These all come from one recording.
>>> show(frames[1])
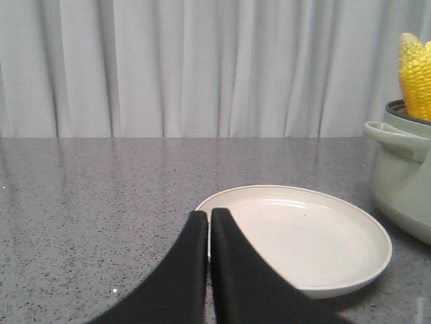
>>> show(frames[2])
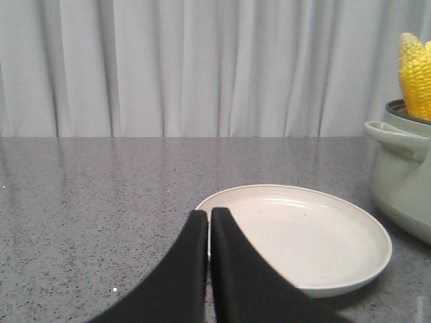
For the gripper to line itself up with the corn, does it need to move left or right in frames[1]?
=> right
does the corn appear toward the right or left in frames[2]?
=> right
